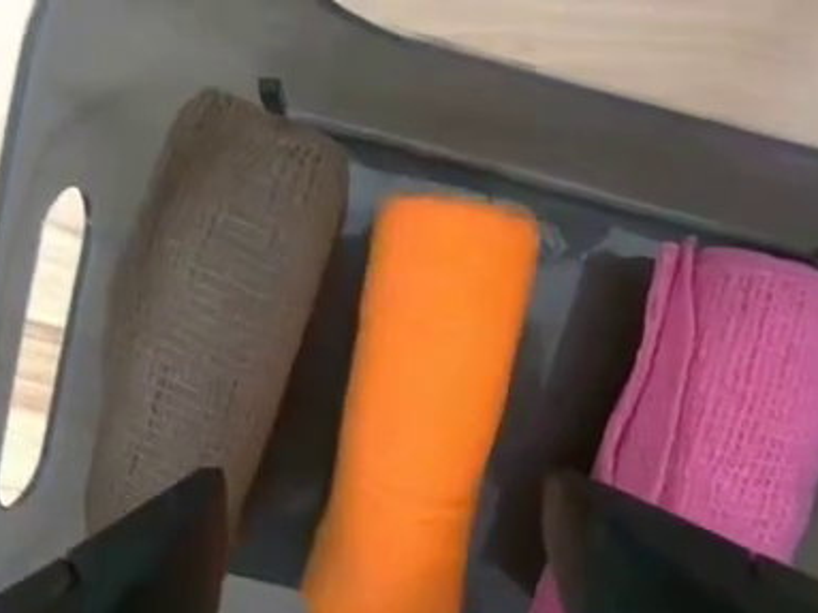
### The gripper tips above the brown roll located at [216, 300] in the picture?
No.

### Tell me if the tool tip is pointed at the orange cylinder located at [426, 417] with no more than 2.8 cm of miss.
Yes

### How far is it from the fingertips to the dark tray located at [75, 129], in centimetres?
13 cm in a straight line.

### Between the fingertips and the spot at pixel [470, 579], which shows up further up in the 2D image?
The fingertips are further up in the 2D image.

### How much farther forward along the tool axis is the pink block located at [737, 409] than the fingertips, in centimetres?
3 cm along the approach axis.

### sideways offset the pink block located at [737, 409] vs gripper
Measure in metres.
Estimate: 0.07 m right.

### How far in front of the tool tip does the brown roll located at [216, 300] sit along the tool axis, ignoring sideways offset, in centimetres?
Something like 4 cm.

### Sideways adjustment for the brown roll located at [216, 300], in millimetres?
Probably 32 mm left.

